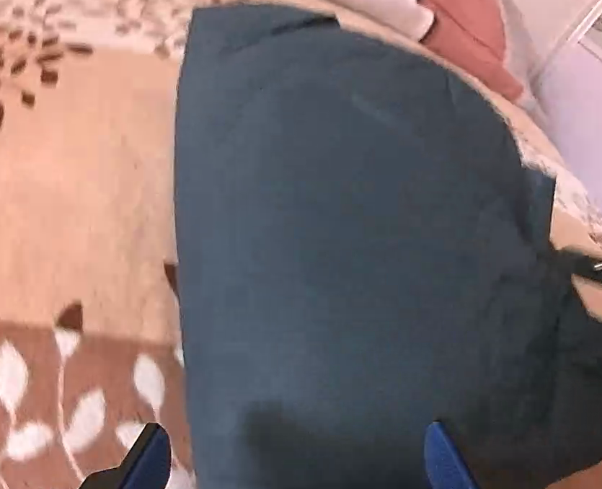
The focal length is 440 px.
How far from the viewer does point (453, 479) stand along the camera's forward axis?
0.09 meters

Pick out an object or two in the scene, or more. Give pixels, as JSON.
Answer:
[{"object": "large dark teal garment", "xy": [357, 262]}]

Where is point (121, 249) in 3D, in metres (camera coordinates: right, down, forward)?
(-0.102, 0.000, 0.238)

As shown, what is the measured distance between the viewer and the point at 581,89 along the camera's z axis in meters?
1.60

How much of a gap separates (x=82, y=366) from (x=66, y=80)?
26.2 cm

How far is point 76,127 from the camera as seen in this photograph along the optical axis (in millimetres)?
289

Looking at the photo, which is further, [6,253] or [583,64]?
[583,64]

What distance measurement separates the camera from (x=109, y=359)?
0.639 ft

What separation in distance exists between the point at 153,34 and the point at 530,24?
6.235 ft

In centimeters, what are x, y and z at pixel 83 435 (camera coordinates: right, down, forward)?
(-9.8, 8.1, 16.6)

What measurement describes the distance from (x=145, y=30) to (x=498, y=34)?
4.148 feet

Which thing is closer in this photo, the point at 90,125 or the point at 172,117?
the point at 90,125

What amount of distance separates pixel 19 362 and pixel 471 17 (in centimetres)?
145.1

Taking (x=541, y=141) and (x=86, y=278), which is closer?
(x=86, y=278)

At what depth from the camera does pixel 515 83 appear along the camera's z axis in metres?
1.18

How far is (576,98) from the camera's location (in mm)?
1624

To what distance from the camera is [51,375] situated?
17.5 centimetres

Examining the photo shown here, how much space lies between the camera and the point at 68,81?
0.32m
